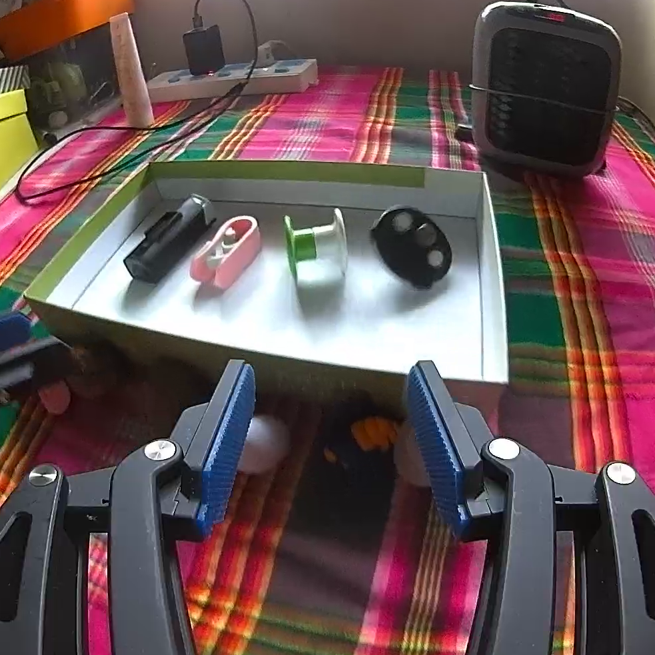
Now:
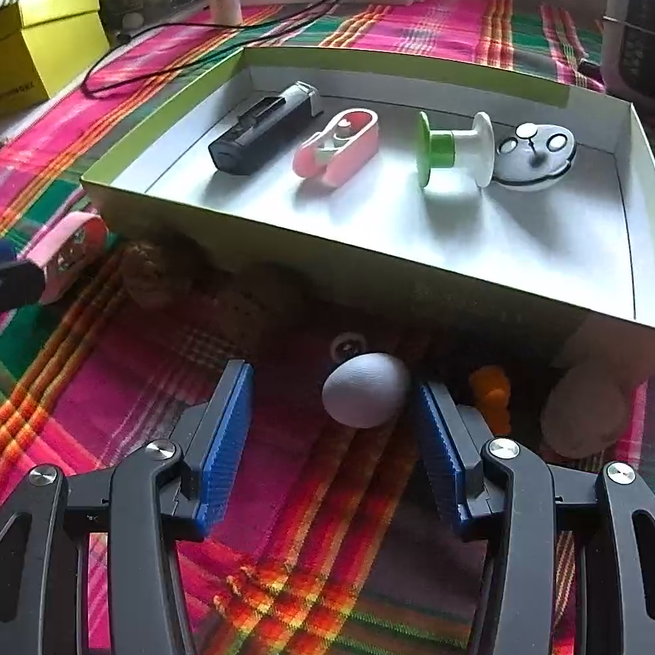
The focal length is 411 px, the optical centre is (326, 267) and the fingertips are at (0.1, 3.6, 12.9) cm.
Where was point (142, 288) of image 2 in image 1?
[82, 383]
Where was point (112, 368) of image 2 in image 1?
[66, 448]
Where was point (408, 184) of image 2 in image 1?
[284, 277]
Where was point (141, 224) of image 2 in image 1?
[73, 332]
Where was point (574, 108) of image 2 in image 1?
[431, 187]
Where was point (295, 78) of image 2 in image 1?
[191, 191]
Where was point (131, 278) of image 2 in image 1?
[72, 375]
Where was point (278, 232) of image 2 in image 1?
[178, 340]
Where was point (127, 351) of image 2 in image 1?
[77, 433]
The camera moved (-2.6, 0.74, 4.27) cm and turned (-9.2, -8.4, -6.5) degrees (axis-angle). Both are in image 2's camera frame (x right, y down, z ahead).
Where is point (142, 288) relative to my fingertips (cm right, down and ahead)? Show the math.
Same point in image 1: (82, 383)
Lens distortion: too large to triangulate
Estimated depth ≈ 13.8 cm
Right of the camera ≈ -6.6 cm
Down from the camera ≈ 0.8 cm
From the fingertips = (right, down, depth) - fingertips = (-6.6, 0.8, 13.8) - (0.1, 3.6, 12.9) = (-6.7, -2.8, 0.9) cm
Between the fingers? no
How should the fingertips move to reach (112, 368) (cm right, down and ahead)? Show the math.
Same point in image 1: (66, 448)
Lens distortion: too large to triangulate
Estimated depth ≈ 14.0 cm
Right of the camera ≈ -8.2 cm
Down from the camera ≈ 3.9 cm
From the fingertips = (right, down, depth) - fingertips = (-8.2, 3.9, 14.0) - (0.1, 3.6, 12.9) = (-8.3, 0.3, 1.1) cm
Between the fingers? no
